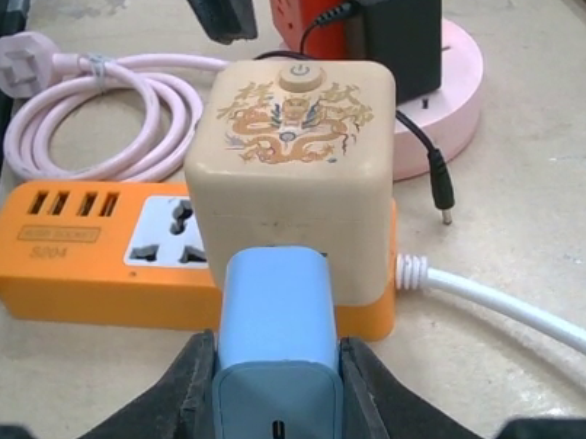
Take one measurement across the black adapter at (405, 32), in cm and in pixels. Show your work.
Real size ≈ 3.8 cm
Endpoints: (346, 38), (440, 30)
Size in the image = √((440 − 346)² + (38 − 30)²) = 94 px
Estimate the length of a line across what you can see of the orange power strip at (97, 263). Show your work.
Real size ≈ 5.6 cm
Endpoints: (96, 323), (99, 183)
Size in the image = √((99 − 96)² + (323 − 183)²) = 140 px
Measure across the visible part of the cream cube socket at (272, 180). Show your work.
Real size ≈ 5.4 cm
Endpoints: (186, 178), (391, 184)
Size in the image = √((391 − 186)² + (184 − 178)²) = 205 px
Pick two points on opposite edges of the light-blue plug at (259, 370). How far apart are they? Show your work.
Real size ≈ 2.0 cm
Endpoints: (217, 370), (338, 370)
Size in the image = 338 − 217 = 121 px
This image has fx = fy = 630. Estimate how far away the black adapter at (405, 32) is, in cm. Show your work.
Distance from the camera = focal length × real size ÷ size in the image = 630 × 3.8 ÷ 94 = 25.5 cm
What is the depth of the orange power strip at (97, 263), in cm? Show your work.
Distance from the camera = focal length × real size ÷ size in the image = 630 × 5.6 ÷ 140 = 25.2 cm
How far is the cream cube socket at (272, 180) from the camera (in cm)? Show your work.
Distance from the camera = focal length × real size ÷ size in the image = 630 × 5.4 ÷ 205 = 16.6 cm
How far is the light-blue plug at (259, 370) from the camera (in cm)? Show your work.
Distance from the camera = focal length × real size ÷ size in the image = 630 × 2.0 ÷ 121 = 10.4 cm
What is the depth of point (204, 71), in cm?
35.5
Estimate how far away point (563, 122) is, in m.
0.29
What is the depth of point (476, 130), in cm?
29.8
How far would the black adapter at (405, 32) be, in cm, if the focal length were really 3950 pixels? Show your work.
Distance from the camera = focal length × real size ÷ size in the image = 3950 × 3.8 ÷ 94 = 159.7 cm
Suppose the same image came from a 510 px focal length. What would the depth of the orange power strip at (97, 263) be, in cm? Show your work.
Distance from the camera = focal length × real size ÷ size in the image = 510 × 5.6 ÷ 140 = 20.4 cm
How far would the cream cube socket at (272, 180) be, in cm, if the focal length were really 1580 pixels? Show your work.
Distance from the camera = focal length × real size ÷ size in the image = 1580 × 5.4 ÷ 205 = 41.6 cm
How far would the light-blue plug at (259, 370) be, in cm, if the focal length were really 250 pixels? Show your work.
Distance from the camera = focal length × real size ÷ size in the image = 250 × 2.0 ÷ 121 = 4.1 cm
